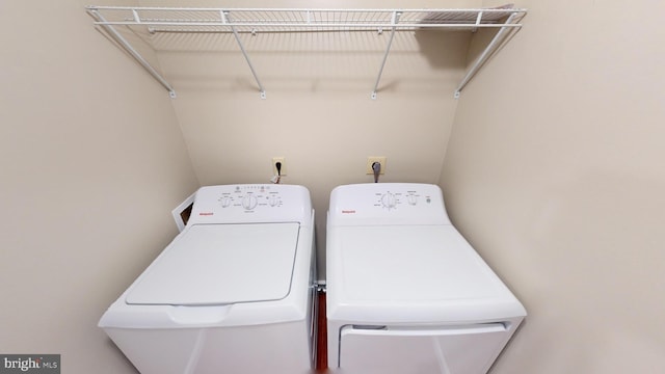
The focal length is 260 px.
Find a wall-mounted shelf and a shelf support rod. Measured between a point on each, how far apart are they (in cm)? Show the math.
Wall-mounted shelf: at (304, 23), depth ≈ 87.1 cm
Shelf support rod: at (133, 52), depth ≈ 93.0 cm
Gap in the image plane ≈ 62.2 cm
Depth gap = 93.0 - 87.1 = 5.9 cm
Total distance = √(gap in the image plane² + depth gap²) = √(62.2² + 5.9²) = 62.5 cm
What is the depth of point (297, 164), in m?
1.29
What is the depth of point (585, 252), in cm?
63.2
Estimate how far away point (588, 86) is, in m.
0.63
